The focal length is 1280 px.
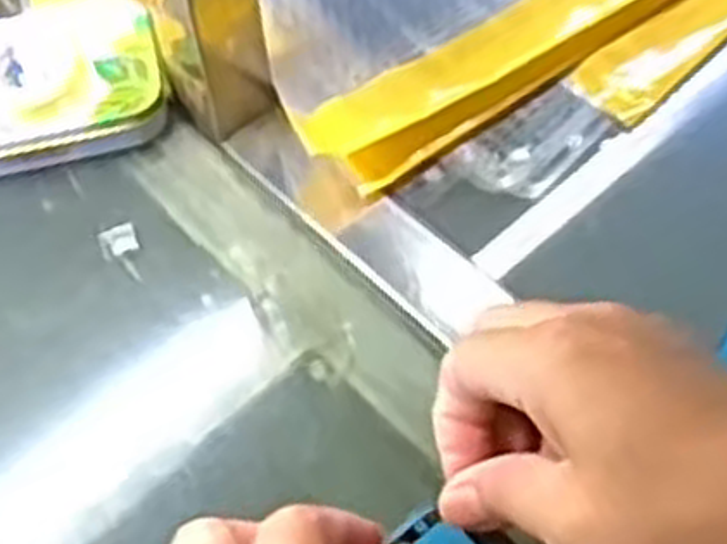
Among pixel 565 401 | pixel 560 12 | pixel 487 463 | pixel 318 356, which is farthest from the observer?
pixel 560 12

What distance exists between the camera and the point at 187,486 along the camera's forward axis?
16.65 inches

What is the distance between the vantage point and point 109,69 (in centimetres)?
48.9

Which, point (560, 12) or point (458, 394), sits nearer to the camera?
point (458, 394)

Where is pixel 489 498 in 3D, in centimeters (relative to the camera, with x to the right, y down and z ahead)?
(3.7, 6.6, 37.7)

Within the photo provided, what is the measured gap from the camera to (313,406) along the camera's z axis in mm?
443

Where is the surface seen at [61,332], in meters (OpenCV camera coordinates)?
(-0.109, 0.022, 0.460)

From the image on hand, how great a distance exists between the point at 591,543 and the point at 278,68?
9.56 inches

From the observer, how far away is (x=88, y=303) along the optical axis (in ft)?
1.525

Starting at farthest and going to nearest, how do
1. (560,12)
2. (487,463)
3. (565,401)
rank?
(560,12) → (487,463) → (565,401)

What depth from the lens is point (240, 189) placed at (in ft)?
1.598

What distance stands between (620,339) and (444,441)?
2.94 inches

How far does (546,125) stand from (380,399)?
13.2cm

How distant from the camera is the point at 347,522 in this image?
14.76 inches

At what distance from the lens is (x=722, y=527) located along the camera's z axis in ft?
1.029

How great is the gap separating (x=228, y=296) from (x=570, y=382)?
167 millimetres

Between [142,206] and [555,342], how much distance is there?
0.662 feet

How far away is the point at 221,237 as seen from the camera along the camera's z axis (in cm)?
47.9

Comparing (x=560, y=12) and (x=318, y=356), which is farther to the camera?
(x=560, y=12)

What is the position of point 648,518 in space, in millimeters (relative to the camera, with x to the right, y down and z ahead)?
(71, 61, 323)

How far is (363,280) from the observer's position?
0.464 metres

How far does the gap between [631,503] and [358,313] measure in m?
0.155

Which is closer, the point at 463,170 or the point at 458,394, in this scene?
the point at 458,394
